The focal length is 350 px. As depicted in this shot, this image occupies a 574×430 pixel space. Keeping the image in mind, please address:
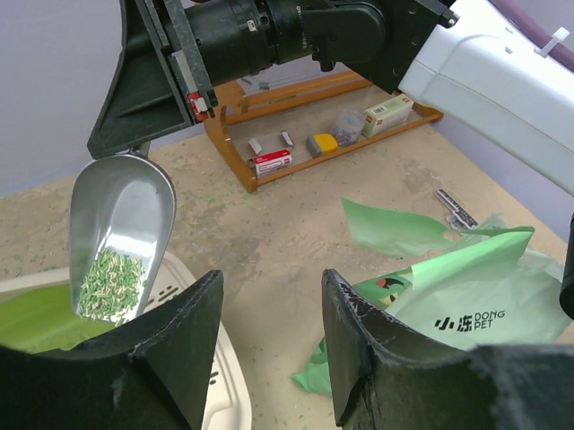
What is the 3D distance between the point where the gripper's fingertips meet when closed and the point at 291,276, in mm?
387

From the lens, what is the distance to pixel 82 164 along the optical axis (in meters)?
0.602

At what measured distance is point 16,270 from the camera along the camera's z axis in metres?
0.487

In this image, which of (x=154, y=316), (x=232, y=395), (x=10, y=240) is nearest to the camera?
(x=154, y=316)

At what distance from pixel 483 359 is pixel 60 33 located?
58.8 centimetres

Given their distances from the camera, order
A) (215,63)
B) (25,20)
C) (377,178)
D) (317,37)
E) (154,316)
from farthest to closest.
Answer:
(377,178) → (25,20) → (215,63) → (317,37) → (154,316)

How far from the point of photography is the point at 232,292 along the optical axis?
50.5 centimetres

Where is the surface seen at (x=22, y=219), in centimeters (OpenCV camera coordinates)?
(-41.7, 0.2, 53.5)

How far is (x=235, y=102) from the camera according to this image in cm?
51.2

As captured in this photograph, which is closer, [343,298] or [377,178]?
[343,298]

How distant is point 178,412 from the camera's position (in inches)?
3.34

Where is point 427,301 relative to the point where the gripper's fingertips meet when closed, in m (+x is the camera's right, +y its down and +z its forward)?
(0.108, 0.037, 0.108)

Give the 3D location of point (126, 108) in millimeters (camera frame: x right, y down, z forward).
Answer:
(-119, -79, 251)

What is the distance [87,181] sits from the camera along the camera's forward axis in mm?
268

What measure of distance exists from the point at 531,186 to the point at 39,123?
854 mm

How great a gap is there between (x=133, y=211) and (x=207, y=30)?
0.152m

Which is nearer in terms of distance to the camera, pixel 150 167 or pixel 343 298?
pixel 343 298

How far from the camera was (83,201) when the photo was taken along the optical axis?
0.896ft

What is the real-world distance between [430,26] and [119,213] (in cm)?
26.2

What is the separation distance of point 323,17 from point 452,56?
0.270 ft

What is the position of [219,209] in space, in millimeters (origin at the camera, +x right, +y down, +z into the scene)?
(-121, -15, 586)

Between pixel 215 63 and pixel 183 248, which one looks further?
pixel 183 248

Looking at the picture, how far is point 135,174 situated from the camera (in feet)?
0.908

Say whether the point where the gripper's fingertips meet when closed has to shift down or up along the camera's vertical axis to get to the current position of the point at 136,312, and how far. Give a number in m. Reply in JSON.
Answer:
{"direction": "down", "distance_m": 0.052}

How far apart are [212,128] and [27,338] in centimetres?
42.1

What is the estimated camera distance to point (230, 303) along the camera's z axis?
1.621ft

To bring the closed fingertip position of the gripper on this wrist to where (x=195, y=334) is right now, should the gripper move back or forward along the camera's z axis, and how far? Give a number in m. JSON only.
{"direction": "back", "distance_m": 0.048}
